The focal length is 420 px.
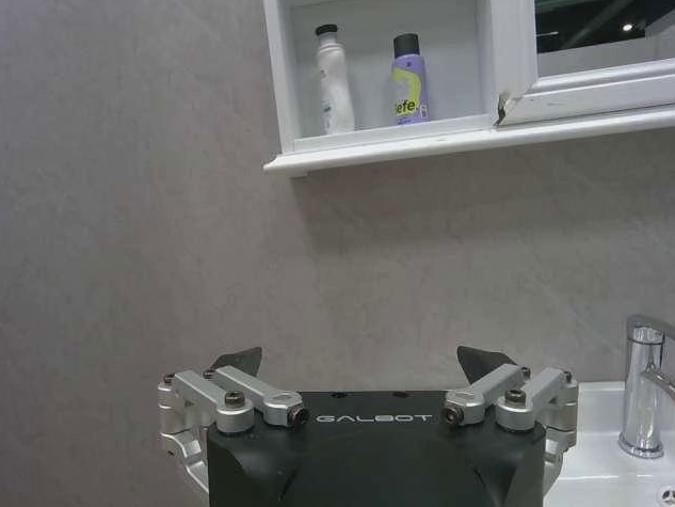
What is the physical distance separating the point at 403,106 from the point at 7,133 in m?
0.688

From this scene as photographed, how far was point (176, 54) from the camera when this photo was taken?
0.669m

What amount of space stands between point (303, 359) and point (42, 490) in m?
0.622

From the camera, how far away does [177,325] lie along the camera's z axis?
73.2 cm

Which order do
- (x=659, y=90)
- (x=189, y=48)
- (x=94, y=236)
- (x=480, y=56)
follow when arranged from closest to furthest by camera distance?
(x=659, y=90)
(x=480, y=56)
(x=189, y=48)
(x=94, y=236)

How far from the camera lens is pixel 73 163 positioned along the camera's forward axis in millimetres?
721

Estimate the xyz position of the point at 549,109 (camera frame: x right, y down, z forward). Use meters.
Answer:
(0.250, -0.170, 0.492)

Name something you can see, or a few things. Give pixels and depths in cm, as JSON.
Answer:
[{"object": "purple bottle", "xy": [408, 78], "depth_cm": 55.2}, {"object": "white bottle", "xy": [335, 66], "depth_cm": 56.2}]

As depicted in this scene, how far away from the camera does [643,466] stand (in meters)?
0.547

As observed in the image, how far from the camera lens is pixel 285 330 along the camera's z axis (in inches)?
27.66

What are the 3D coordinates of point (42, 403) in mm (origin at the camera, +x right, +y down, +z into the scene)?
(-569, 290, 798)

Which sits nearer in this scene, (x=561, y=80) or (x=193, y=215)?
(x=561, y=80)

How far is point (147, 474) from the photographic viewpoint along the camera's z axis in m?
0.785

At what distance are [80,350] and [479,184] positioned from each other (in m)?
0.757

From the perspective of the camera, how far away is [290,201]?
671 millimetres

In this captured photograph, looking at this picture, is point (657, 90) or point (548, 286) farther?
point (548, 286)

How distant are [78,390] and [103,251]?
27.7 cm

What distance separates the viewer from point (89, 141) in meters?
0.712
